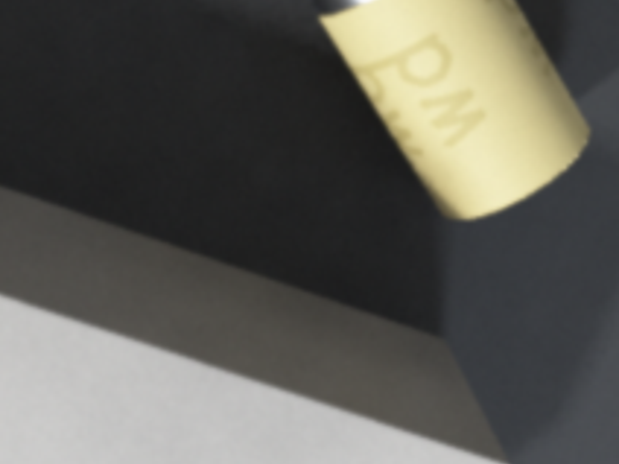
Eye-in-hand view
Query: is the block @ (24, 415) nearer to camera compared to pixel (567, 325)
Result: Yes.
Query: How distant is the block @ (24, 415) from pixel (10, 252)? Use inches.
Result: About 0.9 inches, straight-line.
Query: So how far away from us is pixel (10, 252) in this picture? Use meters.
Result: Looks like 0.194 meters.
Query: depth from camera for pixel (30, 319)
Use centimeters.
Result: Depth: 18.0 centimeters.
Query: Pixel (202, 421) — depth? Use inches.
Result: 7.3 inches or so.
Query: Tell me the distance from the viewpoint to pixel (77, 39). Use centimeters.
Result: Its depth is about 21.5 centimeters.
